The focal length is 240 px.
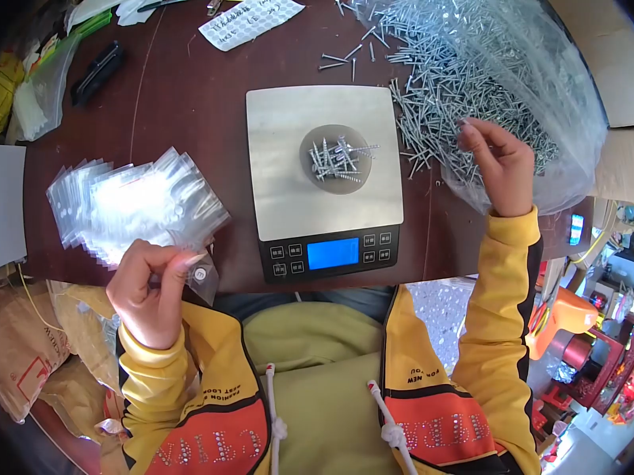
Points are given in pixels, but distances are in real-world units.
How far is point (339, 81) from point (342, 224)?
0.181 m

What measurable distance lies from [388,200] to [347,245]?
69 mm

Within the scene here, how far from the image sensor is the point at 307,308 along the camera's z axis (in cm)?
30.7

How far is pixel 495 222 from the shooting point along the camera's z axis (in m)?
0.213

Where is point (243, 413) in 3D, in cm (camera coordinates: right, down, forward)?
(-6.8, 16.0, 17.2)

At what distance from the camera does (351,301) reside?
352mm

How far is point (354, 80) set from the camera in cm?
25.9

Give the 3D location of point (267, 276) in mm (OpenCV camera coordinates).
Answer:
(-58, 45, 280)

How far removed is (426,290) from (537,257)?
2.633ft

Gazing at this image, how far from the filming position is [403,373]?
8.44 inches

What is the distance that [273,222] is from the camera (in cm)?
24.9

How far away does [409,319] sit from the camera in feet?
1.076

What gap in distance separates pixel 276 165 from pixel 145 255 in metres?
0.150

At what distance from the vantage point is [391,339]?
0.875 feet

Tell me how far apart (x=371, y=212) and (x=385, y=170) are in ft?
0.164

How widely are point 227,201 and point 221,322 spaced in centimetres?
17.1

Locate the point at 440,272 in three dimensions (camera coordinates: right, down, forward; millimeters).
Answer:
(186, 53, 331)

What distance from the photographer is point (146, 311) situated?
143mm
